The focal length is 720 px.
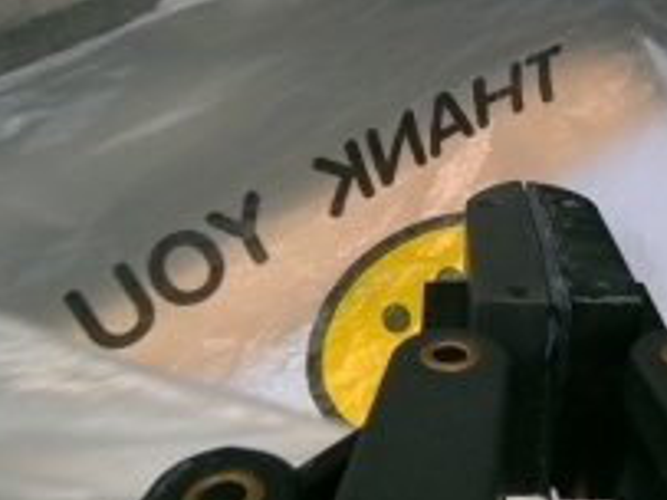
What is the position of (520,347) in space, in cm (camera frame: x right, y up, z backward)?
(2.2, -1.1, -8.1)

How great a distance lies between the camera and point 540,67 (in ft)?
1.033

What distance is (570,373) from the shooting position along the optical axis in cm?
8.0

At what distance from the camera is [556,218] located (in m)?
0.104

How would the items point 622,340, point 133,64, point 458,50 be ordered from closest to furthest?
point 622,340 → point 133,64 → point 458,50

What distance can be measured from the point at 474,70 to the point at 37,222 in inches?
7.11

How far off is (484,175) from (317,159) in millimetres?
80

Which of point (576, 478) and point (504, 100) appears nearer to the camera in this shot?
point (576, 478)

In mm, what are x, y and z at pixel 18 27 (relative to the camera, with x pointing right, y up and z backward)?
(-589, 424, -1461)

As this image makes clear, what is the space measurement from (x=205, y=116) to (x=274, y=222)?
48 millimetres

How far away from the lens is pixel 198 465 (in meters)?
0.066

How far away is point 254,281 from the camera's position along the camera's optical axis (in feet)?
0.949

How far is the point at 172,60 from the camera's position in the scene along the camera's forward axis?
26.4 centimetres

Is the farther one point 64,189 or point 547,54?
point 547,54

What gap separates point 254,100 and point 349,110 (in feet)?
0.126

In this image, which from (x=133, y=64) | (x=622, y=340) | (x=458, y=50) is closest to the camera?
(x=622, y=340)

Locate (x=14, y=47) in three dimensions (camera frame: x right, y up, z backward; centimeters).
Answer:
(-58.4, 37.9, -143.6)

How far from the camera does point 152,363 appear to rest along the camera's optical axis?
0.279 meters

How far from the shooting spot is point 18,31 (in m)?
1.454

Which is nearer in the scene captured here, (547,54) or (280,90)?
(280,90)

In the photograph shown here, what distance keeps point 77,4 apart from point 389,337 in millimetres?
1397

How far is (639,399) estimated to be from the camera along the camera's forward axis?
68mm

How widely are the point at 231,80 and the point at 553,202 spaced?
0.183m
